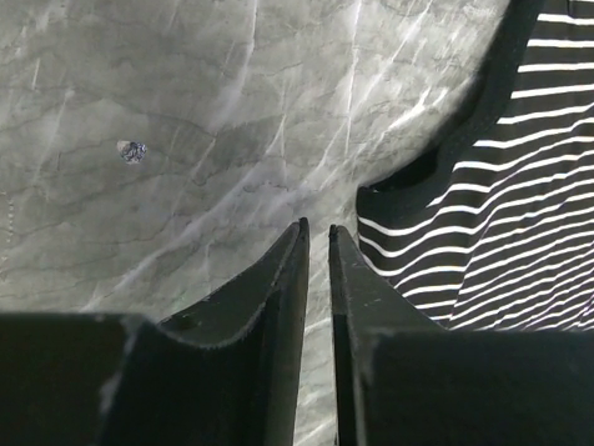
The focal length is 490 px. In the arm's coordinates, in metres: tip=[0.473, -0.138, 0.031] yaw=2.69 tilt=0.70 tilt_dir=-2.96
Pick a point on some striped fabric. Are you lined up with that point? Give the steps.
Striped fabric: pixel (587, 213)
Where the gripper would land if lowered straight down: (292, 209)
Gap right in the picture ≈ 0.193 m
Gap up in the picture ≈ -0.068 m
Picture right, in the arm's axes = (cos(yaw), sin(yaw)) = (cos(2.69), sin(2.69)) = (-0.900, 0.436)
Picture up, in the arm's axes = (-sin(yaw), cos(yaw)) = (-0.436, -0.900)
Move = gap right · picture right + gap up · picture up = 0.193 · (-0.900, 0.436) + (-0.068) · (-0.436, -0.900) = (-0.144, 0.145) m
Target = tip + move = (0.473, -0.138) + (-0.144, 0.145) = (0.329, 0.007) m
Length of the move = √((-0.144)² + 0.145²) = 0.204 m
Lined up (within 0.02 m)? 0.204 ≥ 0.02, so no
